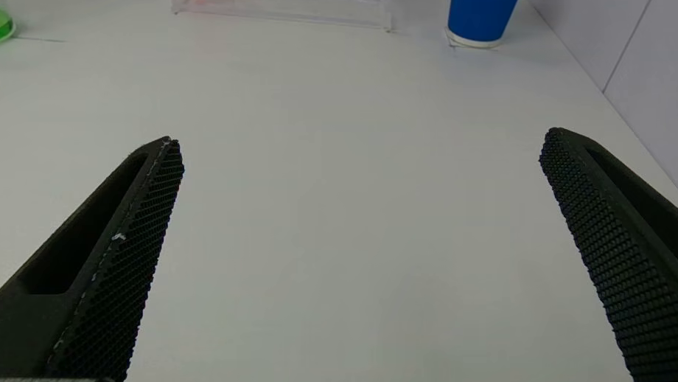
Give the depth of the point at (534, 133) relative to the camera.
A. 19 cm
B. 39 cm
C. 81 cm
Answer: B.
At what distance from the camera does the point at (638, 93) appear?
A. 163 cm
B. 41 cm
C. 81 cm
Answer: B.
Can you tell how much farther the camera is from the point at (474, 106) than from the point at (458, 330)?
A. 17 cm
B. 8 cm
C. 4 cm
D. 32 cm
Answer: A.
How far from the point at (93, 31) is the point at (458, 330)?
A. 148 cm
B. 43 cm
C. 80 cm
D. 274 cm
Answer: B.
Need to know the nearer one: the point at (93, 31) or the point at (584, 322).
A. the point at (584, 322)
B. the point at (93, 31)
Answer: A.
Range to the point at (593, 116)?
A. 88 cm
B. 20 cm
C. 42 cm
D. 182 cm
Answer: C.
